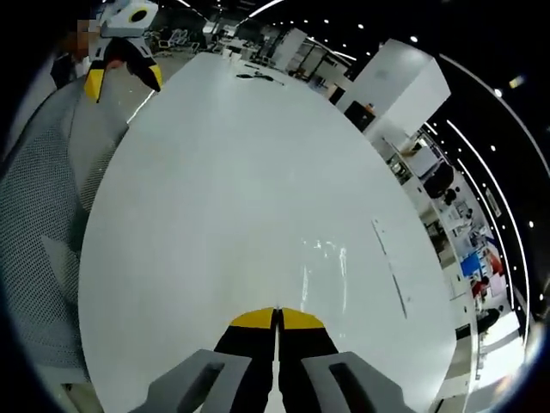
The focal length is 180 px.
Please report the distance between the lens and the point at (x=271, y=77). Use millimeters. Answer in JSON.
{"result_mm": 858}
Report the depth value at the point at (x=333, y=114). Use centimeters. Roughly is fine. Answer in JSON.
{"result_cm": 95}
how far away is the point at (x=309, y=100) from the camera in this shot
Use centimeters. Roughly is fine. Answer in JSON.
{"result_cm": 92}
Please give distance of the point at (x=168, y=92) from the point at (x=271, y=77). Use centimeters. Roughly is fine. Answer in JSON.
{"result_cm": 77}
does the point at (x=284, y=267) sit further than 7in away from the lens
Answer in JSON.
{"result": true}
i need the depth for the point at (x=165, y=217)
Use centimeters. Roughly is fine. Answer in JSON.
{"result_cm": 20}
